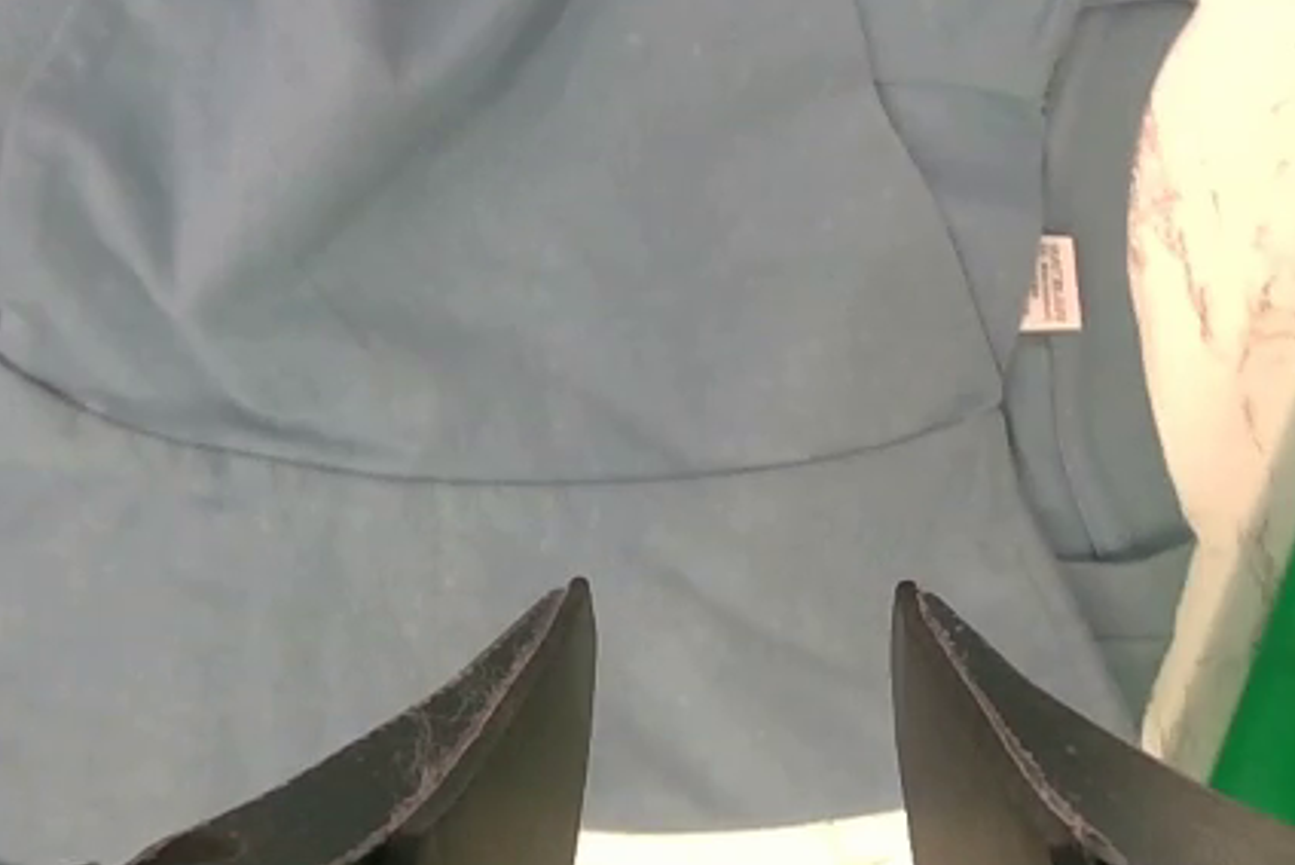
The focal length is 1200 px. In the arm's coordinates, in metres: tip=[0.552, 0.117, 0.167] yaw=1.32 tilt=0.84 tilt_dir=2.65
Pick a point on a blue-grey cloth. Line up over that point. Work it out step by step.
Blue-grey cloth: at (377, 194)
Going straight down, the gripper lands at: (586, 503)
Gap right in the image ≈ -0.048 m
Gap up in the image ≈ 0.073 m
Image right, in the arm's axes = (cos(yaw), sin(yaw)) = (cos(1.32), sin(1.32)) = (0.248, 0.969)
Image up, in the arm's axes = (-sin(yaw), cos(yaw)) = (-0.969, 0.248)
Move = gap right × image right + gap up × image up = -0.048 × (0.248, 0.969) + 0.073 × (-0.969, 0.248) = (-0.083, -0.028) m
New position = tip + move = (0.552, 0.117) + (-0.083, -0.028) = (0.469, 0.089) m
Length of the move = √((-0.083)² + (-0.028)²) = 0.088 m
Lined up before the move (within 0.02 m)? 0.088 ≥ 0.02, so no
